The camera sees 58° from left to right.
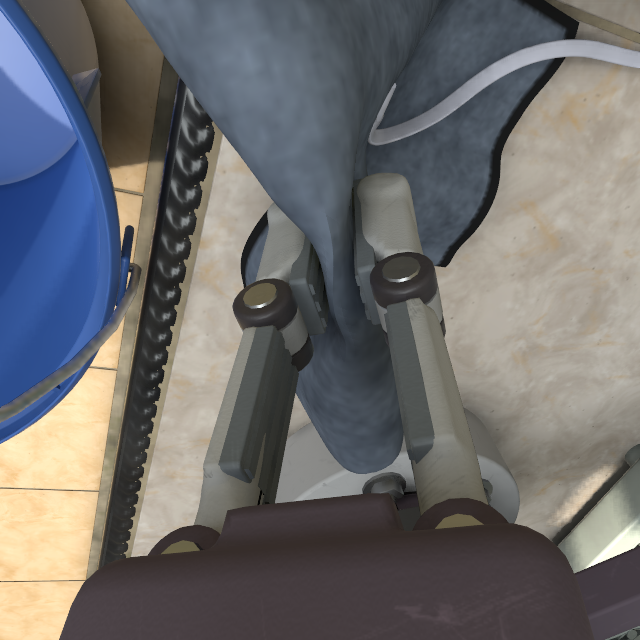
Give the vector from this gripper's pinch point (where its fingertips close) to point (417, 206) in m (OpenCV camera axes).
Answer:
(0.038, -0.034, 0.125)

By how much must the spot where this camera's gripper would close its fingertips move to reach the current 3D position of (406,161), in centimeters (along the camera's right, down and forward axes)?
(3.2, -5.1, 11.4)

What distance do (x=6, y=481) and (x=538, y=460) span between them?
0.583 meters

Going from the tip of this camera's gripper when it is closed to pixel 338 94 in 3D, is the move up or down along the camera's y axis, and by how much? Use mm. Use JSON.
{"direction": "up", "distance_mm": 25}

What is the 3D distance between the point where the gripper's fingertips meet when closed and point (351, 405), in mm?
39

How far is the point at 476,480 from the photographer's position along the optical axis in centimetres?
7.5

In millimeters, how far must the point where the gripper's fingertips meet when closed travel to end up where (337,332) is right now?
19

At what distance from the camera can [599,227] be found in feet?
0.996

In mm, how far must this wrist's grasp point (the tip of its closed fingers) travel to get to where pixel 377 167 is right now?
125

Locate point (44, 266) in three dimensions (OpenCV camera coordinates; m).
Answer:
(-0.171, -0.033, 0.355)

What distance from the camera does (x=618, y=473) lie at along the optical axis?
18.00 inches

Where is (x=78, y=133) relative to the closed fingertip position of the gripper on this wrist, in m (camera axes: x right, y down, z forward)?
(-0.088, -0.048, 0.069)

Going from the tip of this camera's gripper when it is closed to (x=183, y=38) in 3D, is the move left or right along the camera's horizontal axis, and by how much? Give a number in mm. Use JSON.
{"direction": "left", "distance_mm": 28}

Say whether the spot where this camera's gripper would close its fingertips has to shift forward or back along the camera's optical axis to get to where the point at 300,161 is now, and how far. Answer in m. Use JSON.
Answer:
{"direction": "back", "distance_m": 0.028}

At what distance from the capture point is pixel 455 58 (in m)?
0.229

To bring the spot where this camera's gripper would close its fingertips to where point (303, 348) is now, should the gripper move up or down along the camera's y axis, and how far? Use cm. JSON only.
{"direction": "down", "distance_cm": 2.2}

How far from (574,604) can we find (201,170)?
226 mm

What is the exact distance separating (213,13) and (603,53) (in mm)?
211

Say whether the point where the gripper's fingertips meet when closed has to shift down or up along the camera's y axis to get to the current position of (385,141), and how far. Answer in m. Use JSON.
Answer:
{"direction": "up", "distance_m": 0.056}

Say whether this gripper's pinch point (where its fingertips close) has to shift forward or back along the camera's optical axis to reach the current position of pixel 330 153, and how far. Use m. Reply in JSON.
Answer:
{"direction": "back", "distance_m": 0.026}
